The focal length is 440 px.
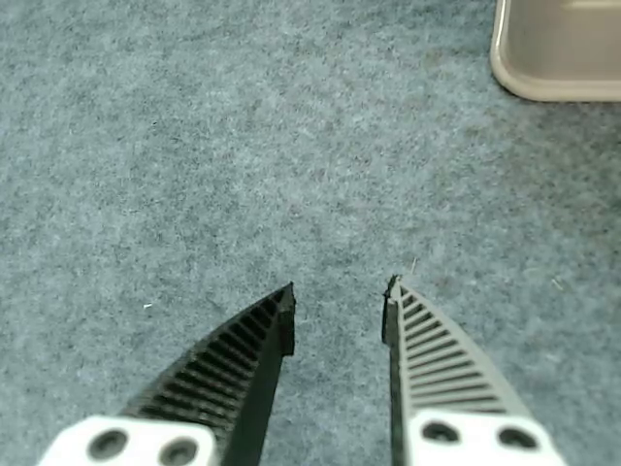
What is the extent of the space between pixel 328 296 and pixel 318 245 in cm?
1.9

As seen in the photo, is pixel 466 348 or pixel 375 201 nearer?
pixel 466 348

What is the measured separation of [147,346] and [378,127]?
0.121 meters

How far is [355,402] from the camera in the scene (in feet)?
0.465

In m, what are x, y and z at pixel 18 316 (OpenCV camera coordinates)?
(-0.127, 0.036, 0.191)

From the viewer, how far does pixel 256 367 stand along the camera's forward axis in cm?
9.8

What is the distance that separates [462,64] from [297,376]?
0.123 meters

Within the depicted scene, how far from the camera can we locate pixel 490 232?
0.462ft

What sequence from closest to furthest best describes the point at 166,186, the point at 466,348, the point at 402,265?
the point at 466,348 → the point at 402,265 → the point at 166,186

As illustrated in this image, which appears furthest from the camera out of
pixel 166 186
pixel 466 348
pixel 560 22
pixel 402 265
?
pixel 166 186

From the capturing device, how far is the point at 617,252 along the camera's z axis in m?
0.129

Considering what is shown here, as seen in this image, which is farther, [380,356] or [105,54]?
[105,54]

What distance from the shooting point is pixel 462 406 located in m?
0.078

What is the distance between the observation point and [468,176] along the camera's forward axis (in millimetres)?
147

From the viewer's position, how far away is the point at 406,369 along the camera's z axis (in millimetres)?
89

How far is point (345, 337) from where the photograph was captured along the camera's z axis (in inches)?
5.78

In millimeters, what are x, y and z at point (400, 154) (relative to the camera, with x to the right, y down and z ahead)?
(32, -28, 156)

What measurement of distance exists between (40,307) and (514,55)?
0.208 m

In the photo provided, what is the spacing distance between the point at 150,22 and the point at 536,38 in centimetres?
16.5

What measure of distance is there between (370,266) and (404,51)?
3.21 inches

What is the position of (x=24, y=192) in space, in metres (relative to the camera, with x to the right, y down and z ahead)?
(-0.134, -0.019, 0.206)

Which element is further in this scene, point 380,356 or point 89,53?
point 89,53

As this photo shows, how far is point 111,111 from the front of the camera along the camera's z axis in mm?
201
